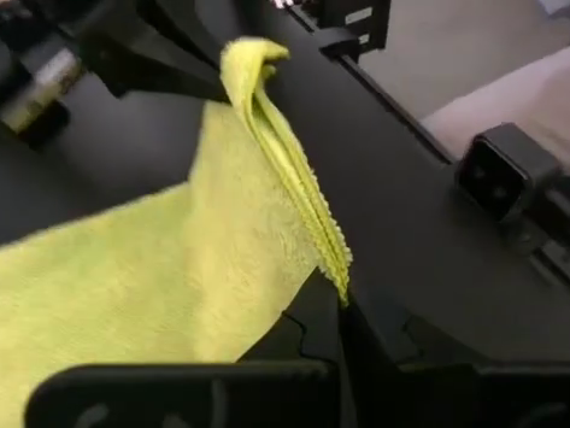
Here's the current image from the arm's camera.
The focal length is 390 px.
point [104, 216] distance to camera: 0.267 metres
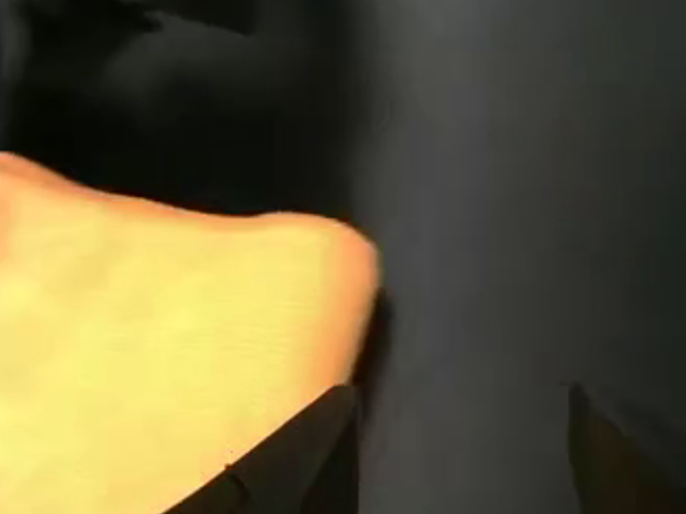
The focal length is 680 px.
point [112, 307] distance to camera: 0.224 metres
